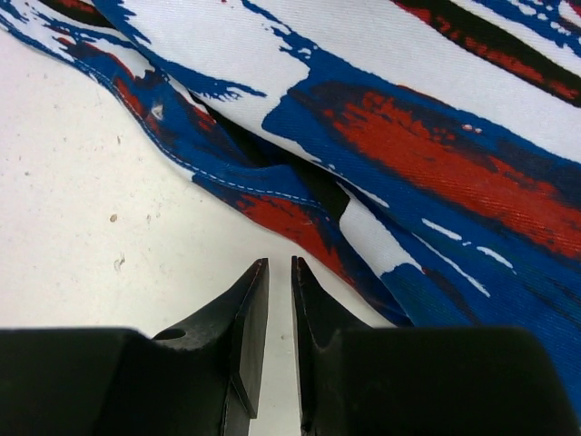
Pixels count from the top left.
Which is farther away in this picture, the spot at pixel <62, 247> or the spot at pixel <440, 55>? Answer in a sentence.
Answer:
Of the spot at pixel <62, 247> and the spot at pixel <440, 55>, the one sitting further away is the spot at pixel <62, 247>.
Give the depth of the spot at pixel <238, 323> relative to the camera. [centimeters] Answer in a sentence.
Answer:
Seen from the camera, the spot at pixel <238, 323> lies at a depth of 8.3 cm.
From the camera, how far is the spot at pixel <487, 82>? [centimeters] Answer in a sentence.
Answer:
The distance between the lens and the spot at pixel <487, 82> is 11.6 cm.
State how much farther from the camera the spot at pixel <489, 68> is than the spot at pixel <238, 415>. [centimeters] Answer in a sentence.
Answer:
The depth of the spot at pixel <489, 68> exceeds that of the spot at pixel <238, 415> by 4.0 cm.
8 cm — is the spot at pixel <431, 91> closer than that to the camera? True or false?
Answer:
false
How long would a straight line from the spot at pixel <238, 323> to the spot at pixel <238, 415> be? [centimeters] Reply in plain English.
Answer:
Straight-line distance, the spot at pixel <238, 323> to the spot at pixel <238, 415>: 1.9 cm.
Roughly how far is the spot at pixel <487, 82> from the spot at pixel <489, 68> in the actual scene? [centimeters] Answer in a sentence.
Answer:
A straight line from the spot at pixel <487, 82> to the spot at pixel <489, 68> would be 0.5 cm long.
